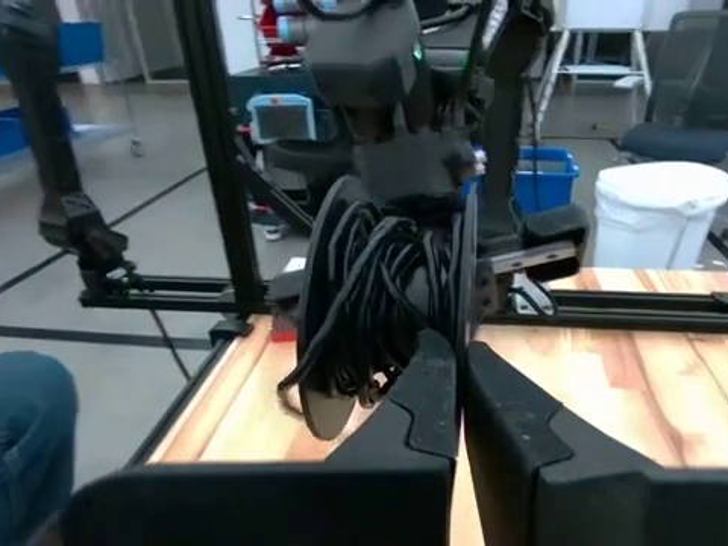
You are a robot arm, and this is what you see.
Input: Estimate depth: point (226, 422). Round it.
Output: 2 ft
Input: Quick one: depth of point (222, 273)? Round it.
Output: 8 ft
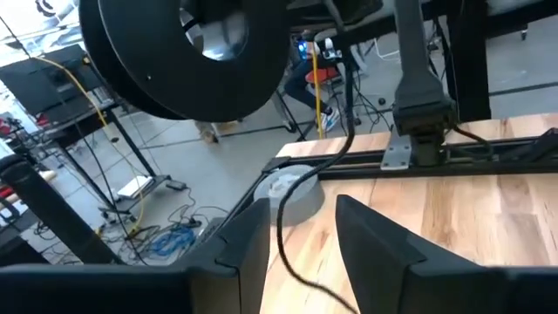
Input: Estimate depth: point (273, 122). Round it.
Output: 11 ft
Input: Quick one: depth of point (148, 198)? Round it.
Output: 9 ft
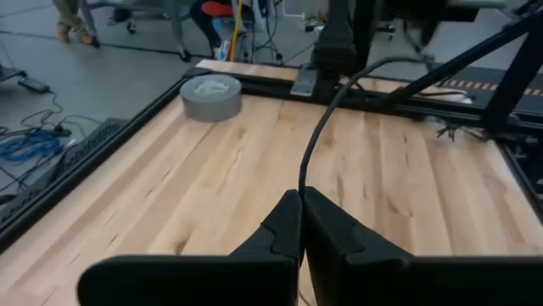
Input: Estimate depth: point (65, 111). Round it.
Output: 6 ft
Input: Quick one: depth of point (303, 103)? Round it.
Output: 2 ft
